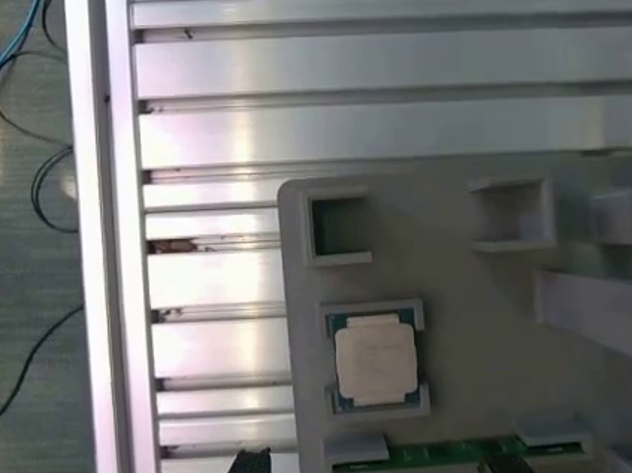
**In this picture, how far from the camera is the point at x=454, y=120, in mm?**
335 millimeters

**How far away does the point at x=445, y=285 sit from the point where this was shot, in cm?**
33.1 centimeters

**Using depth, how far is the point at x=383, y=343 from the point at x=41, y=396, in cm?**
107.9 centimeters

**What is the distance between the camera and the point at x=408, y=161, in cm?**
33.6 centimeters

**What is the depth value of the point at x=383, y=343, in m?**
0.317 meters

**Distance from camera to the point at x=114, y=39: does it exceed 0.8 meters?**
no

